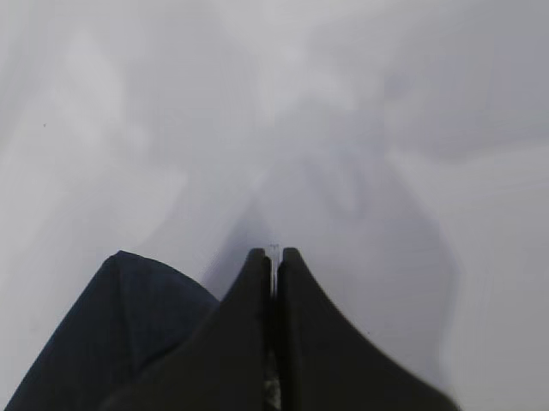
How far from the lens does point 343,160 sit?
242 mm

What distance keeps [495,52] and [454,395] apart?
166mm

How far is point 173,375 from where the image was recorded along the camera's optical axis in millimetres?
64

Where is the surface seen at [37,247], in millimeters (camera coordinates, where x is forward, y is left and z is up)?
(370, 208, -50)

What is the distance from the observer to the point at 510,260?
7.65 inches

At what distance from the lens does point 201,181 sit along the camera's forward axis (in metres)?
0.291

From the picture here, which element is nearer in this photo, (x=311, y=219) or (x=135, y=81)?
(x=311, y=219)

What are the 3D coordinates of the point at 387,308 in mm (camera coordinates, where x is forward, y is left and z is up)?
(218, -57, -61)

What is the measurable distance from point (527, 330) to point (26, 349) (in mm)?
371

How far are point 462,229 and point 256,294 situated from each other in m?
0.149

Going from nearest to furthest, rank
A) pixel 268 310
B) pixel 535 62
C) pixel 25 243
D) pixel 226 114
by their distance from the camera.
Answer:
pixel 268 310, pixel 535 62, pixel 226 114, pixel 25 243

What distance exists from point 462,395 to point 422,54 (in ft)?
0.562

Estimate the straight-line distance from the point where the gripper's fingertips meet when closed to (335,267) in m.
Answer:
0.120

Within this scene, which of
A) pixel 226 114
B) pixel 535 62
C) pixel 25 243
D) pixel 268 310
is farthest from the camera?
pixel 25 243

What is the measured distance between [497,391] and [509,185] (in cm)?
9.4

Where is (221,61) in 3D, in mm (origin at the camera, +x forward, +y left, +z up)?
(298, 39, 91)

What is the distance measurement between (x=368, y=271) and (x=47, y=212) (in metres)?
0.289

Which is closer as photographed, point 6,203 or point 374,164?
point 374,164

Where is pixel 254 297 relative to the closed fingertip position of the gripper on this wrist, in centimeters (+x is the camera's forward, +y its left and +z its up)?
(-3.1, 0.4, 0.2)

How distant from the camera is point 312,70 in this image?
0.854 ft

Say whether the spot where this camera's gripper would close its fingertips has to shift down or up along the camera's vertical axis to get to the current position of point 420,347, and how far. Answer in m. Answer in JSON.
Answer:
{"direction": "down", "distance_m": 0.052}

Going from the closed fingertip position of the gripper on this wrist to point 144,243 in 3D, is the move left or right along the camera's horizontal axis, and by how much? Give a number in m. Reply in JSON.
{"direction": "left", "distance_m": 0.095}

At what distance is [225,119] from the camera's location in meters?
0.288

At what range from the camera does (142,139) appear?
1.066 ft

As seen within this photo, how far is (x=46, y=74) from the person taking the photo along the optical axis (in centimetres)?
40.1

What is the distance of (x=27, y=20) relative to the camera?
43.2 centimetres
